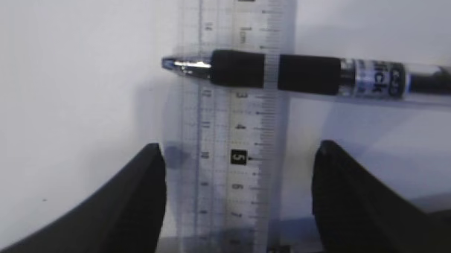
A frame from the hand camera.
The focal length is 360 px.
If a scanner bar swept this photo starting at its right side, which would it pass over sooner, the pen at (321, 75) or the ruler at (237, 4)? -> The pen
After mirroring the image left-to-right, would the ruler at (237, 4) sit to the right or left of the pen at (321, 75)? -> Right
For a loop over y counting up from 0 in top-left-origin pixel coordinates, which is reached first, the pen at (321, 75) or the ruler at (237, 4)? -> The ruler
